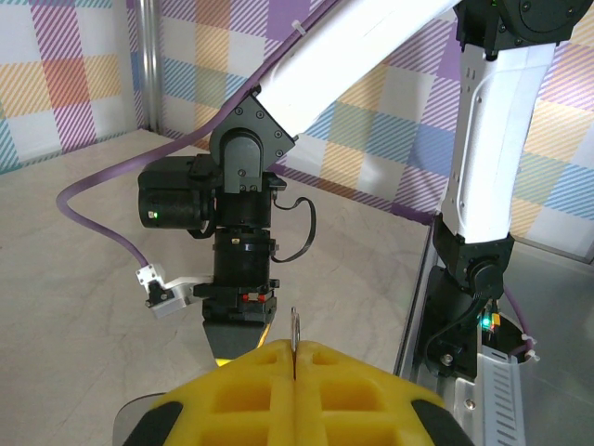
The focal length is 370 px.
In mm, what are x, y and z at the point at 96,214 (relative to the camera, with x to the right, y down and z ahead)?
(-311, -16, 575)

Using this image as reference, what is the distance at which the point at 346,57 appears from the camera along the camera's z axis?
0.910 ft

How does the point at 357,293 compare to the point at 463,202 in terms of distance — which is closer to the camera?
the point at 463,202

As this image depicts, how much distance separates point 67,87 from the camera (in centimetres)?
72.3

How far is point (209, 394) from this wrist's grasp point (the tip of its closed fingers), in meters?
0.031

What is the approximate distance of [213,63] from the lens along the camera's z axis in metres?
0.835

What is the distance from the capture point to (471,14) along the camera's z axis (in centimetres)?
30.9

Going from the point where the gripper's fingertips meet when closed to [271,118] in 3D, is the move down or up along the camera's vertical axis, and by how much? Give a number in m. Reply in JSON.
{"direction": "up", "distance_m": 0.121}

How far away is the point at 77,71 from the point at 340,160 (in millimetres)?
575

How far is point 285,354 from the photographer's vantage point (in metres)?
0.082

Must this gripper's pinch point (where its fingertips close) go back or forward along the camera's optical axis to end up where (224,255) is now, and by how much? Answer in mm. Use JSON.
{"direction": "forward", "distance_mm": 247}

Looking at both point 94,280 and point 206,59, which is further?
point 206,59

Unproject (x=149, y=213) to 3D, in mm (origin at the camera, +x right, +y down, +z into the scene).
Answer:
(-133, -10, 340)

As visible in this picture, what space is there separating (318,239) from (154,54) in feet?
2.032

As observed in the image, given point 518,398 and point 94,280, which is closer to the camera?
point 518,398

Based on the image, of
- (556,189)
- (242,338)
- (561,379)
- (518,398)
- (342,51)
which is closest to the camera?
(342,51)

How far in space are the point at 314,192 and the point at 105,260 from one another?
1.347ft

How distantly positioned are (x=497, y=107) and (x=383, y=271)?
30.3 cm

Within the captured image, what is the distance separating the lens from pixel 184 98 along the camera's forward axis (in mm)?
911

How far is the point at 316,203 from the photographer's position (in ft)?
2.349

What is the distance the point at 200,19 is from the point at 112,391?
0.764 meters

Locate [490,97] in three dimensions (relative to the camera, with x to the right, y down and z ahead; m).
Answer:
(0.174, -0.111, 0.316)

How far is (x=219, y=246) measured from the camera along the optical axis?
34.4 cm

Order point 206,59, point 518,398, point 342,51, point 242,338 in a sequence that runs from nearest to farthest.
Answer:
1. point 342,51
2. point 242,338
3. point 518,398
4. point 206,59

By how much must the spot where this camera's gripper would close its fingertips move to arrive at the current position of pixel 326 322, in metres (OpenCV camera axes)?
(0.042, 0.088, 0.365)

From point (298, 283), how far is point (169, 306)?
0.655 feet

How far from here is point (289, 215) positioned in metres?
0.661
